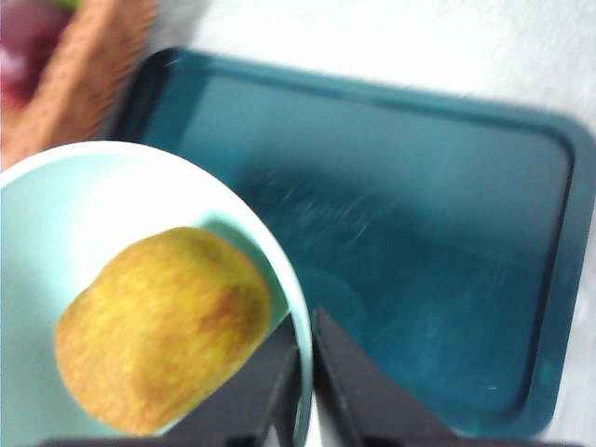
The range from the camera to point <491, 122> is 22 centimetres.
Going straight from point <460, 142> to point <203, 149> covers 14 centimetres.
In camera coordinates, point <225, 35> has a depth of 27 centimetres.
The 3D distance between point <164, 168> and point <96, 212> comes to 4 centimetres.
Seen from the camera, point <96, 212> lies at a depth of 14 centimetres.
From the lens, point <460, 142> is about 22 centimetres away.
